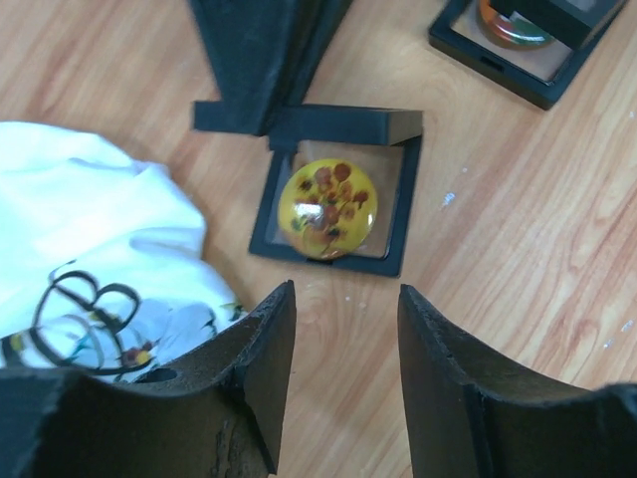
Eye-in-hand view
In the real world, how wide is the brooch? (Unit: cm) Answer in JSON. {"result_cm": 3.9}
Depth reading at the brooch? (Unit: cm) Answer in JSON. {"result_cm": 17.9}
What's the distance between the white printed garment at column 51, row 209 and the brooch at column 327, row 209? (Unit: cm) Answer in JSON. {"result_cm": 12.9}
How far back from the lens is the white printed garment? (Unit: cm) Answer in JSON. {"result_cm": 19.5}
